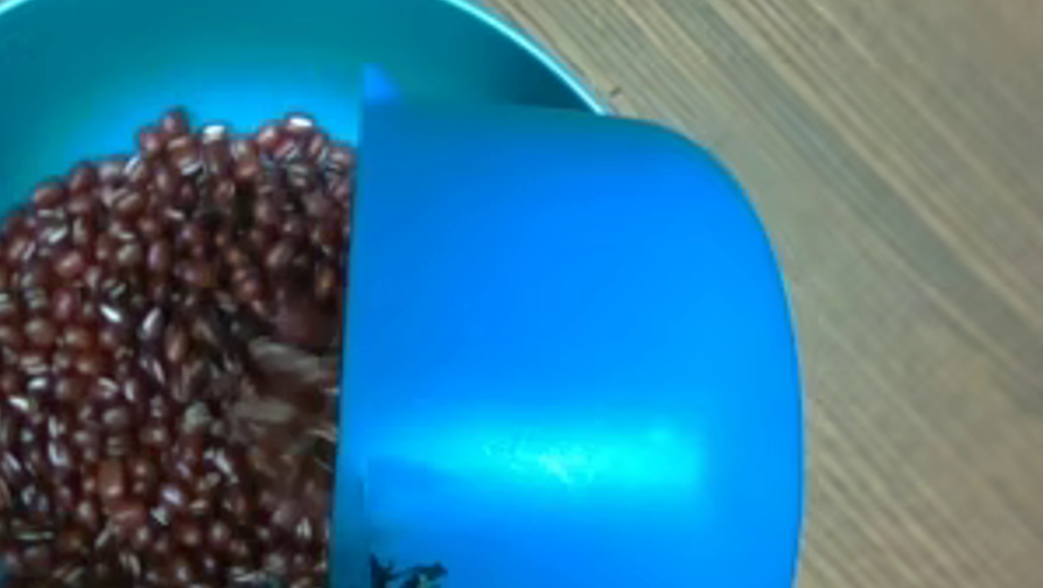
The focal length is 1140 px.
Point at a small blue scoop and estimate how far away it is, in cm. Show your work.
Pixel: (568, 386)
Opposite edges: (340, 430), (804, 458)
Size in the image = sqrt((804 - 340)^2 + (458 - 430)^2) = 465 px
Physical size ≈ 4.5 cm
Distance from the camera = focal length * physical size / size in the image = 1140 * 4.5 / 465 = 11.0 cm
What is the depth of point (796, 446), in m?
0.111
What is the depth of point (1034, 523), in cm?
31.2
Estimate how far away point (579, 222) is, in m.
0.114
